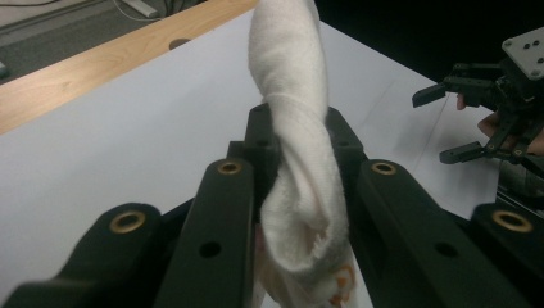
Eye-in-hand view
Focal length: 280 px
### Guess how far pixel (31,99) is from the lens.
Roughly 0.353 m.

### Guess how far the twisted cloth near (302,167) is from the lens.
Roughly 0.086 m.

### Guess how far pixel (300,60) is from the lens.
Roughly 0.105 m.

### Guess how far pixel (226,50) is from the lens.
Roughly 0.450 m.

